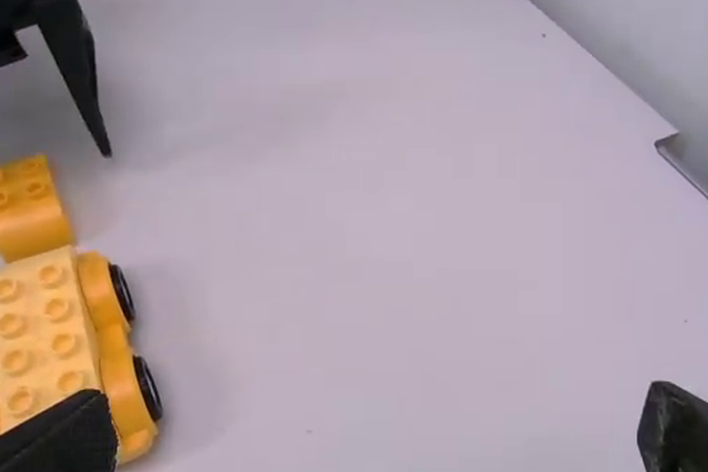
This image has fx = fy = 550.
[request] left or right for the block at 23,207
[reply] Left.
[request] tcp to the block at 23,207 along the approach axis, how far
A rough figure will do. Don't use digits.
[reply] Sixteen centimetres.
